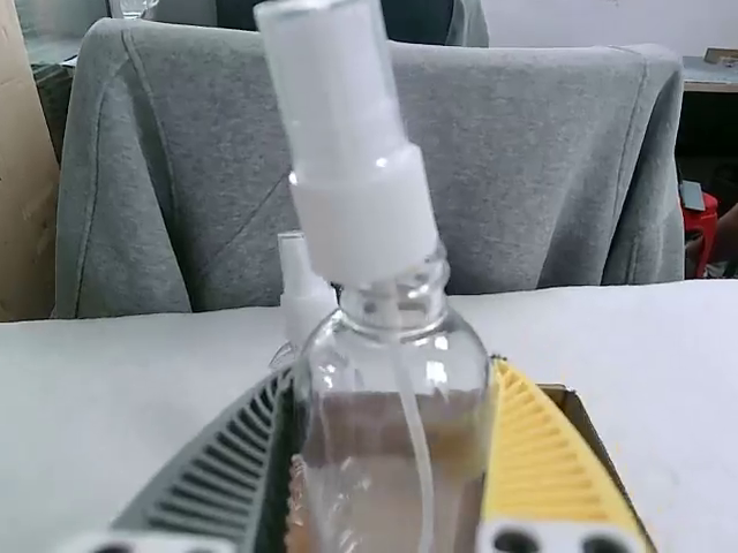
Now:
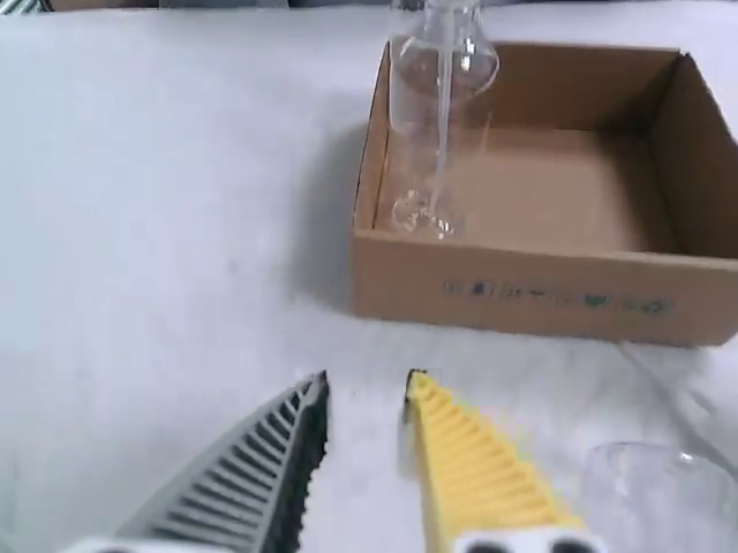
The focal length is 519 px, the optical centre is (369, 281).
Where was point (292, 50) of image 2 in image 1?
[194, 376]
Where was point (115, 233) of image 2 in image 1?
out of view
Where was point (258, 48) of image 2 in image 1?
[159, 376]
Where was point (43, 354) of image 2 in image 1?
out of view
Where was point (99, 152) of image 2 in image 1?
out of view
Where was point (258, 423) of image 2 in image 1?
on the gripper
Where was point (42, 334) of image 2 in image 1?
out of view
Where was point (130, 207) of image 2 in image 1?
out of view
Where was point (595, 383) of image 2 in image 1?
out of view
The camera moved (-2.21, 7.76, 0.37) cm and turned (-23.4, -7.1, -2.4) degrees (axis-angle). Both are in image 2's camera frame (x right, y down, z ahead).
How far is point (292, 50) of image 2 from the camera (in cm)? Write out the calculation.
Same point in image 1: (194, 376)
Lens distortion: small
With the camera's turn undone = (194, 376) rotated by (23.4, 7.1, 2.4) degrees = (263, 155)
Shift in y = 155 - 50 = 105 px
Pixels from centre = 155 - 281 = -126 px
Depth = (focal length * move down - pixels from centre * move ahead) / shift = (519 * 7.76 - (-126) * 0.37) / 105 = (4027.44 - (-46.62)) / 105 = 4074.06 / 105 = 38.8 cm
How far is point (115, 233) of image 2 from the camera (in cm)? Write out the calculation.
Same point in image 1: out of view, so can't triangulate
Estimated depth ~ 26.7 cm
